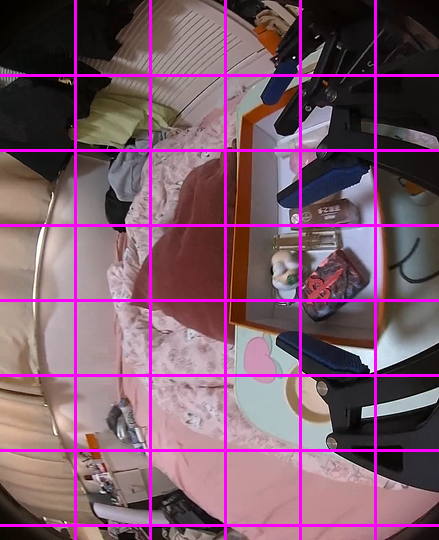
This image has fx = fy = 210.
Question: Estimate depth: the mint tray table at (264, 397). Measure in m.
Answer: About 0.216 m.

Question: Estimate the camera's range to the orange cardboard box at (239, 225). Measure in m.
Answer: That's 0.191 m.

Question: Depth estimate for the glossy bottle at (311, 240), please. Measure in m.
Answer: That's 0.177 m.

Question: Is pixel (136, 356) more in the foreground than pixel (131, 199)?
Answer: yes

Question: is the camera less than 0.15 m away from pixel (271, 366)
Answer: no

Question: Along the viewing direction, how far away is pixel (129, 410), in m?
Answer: 0.937 m, roughly.

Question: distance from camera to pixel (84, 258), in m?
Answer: Roughly 1.016 m from the viewpoint.

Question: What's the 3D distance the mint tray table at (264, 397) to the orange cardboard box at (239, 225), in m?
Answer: Around 0.200 m, point to point.

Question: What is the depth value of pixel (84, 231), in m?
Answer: It's about 1.016 m away.

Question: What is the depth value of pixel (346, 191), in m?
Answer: Maybe 0.168 m.

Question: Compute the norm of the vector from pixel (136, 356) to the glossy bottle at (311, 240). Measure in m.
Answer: Just about 0.760 m.

